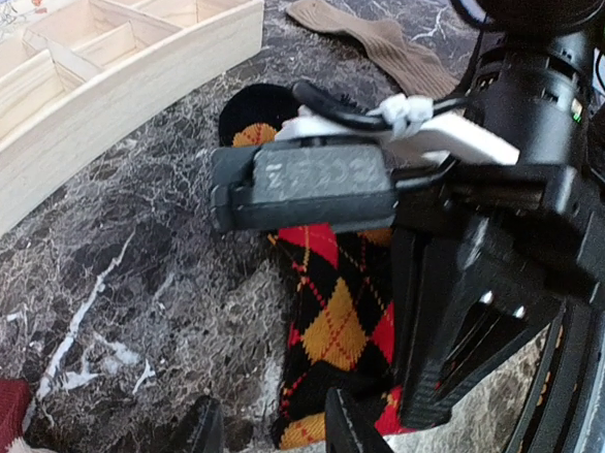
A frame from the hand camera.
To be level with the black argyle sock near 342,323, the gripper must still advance 3 inches.
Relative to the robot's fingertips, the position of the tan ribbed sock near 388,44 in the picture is higher.
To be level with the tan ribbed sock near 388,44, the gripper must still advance 11 inches.
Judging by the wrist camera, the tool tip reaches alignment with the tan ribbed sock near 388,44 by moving up.
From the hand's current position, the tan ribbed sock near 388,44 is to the right.
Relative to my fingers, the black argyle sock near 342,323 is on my right.
